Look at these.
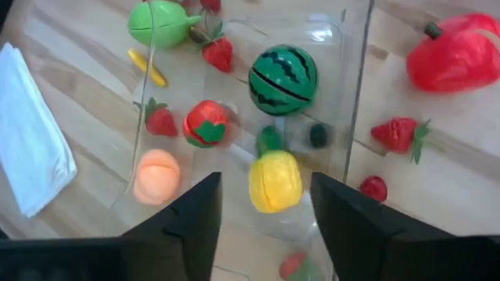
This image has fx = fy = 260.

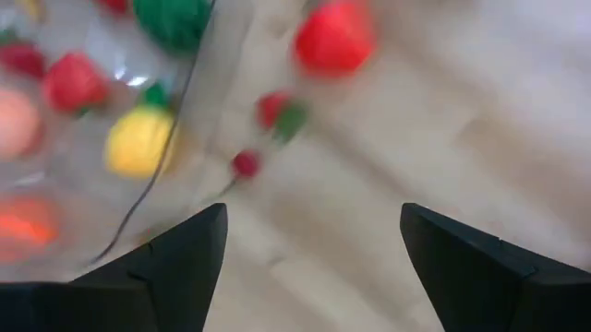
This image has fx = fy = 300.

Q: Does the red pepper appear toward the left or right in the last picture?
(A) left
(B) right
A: (A) left
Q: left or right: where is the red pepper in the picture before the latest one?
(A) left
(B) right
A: (B) right
